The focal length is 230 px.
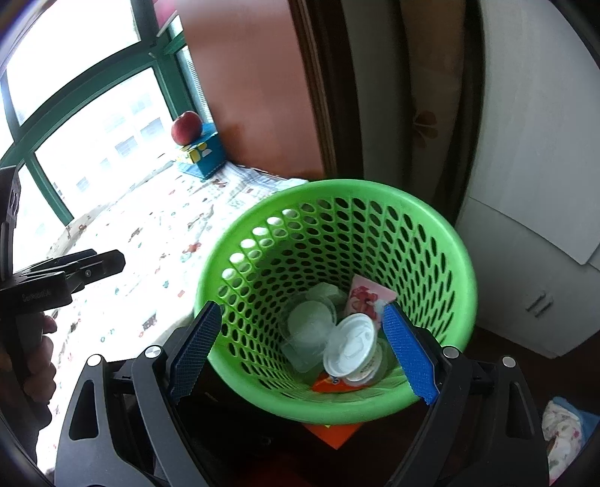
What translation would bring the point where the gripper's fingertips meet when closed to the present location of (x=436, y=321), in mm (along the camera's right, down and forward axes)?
(140, 48, 74)

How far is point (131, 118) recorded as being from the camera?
24.00 inches

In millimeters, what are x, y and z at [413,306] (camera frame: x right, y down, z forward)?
(156, 91, 290)

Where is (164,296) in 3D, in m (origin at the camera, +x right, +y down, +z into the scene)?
(-0.199, 0.078, 0.286)

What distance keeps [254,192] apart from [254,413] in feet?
1.45

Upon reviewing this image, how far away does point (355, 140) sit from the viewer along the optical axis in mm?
337

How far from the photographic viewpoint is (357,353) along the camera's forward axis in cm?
27.7

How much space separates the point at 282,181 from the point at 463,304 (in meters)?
0.34

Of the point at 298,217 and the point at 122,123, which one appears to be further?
the point at 122,123

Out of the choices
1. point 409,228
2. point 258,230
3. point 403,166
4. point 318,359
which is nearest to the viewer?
point 409,228

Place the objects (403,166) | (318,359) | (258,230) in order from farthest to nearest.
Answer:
(403,166), (318,359), (258,230)

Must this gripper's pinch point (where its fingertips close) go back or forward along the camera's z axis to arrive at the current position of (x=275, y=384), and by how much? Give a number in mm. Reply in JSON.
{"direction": "forward", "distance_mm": 62}

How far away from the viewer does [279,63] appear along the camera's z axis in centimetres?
23.7

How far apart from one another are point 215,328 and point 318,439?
1.409ft

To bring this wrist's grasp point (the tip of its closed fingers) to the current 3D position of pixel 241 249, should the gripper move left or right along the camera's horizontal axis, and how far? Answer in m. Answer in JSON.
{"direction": "left", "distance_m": 0.074}

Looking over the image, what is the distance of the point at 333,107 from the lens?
0.896 ft

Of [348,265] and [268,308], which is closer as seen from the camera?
[268,308]

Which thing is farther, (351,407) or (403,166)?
(403,166)

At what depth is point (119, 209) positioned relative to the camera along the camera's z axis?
58.1 cm

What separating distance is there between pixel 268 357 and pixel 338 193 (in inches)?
9.21

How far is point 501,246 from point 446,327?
0.41 meters

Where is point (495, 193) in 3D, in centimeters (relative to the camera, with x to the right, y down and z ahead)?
(39.1, -9.9, 33.9)

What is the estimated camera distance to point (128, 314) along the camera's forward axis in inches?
11.03

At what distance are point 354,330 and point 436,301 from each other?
13.0 cm

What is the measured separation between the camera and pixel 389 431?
492 mm

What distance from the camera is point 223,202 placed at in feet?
1.35

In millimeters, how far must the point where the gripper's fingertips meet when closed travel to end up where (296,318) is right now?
245
